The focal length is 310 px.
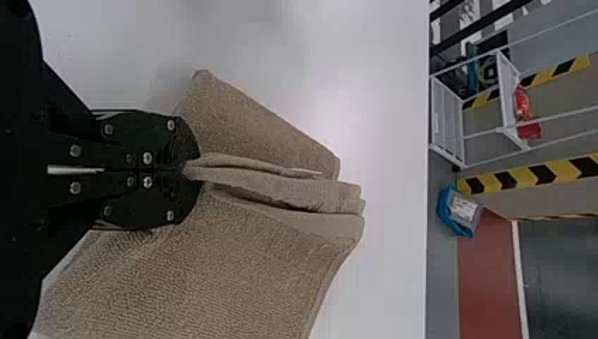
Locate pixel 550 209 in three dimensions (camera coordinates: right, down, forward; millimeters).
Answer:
(1712, 288, 2101)

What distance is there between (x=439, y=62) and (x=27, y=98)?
2564mm

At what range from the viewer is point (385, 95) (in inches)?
18.05

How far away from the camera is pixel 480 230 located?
7.166ft

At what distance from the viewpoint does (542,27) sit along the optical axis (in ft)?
6.556

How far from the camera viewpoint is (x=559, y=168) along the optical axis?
166.5 centimetres

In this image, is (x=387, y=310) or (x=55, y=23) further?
(x=387, y=310)

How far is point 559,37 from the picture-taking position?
6.133 ft

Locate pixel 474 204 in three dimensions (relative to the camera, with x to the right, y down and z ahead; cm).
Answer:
(105.7, 22.2, 188.2)

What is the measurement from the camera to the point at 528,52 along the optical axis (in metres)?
1.982

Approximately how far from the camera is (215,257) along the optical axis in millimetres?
240

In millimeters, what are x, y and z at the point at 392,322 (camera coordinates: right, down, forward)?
(107, 185, 365)

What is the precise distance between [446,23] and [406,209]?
8.777ft

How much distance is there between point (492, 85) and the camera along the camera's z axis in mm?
2168

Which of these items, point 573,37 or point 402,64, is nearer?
point 402,64

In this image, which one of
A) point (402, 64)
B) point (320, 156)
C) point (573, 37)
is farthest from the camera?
point (573, 37)

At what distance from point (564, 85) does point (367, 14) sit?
1927 millimetres

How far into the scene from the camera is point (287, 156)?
11.88 inches

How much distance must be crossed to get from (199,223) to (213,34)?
19.3cm

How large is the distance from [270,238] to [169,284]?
0.086 m

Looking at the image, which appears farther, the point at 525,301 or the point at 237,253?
the point at 525,301

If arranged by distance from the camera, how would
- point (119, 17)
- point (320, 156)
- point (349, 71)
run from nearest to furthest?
1. point (119, 17)
2. point (320, 156)
3. point (349, 71)

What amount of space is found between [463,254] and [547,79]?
119.6 centimetres
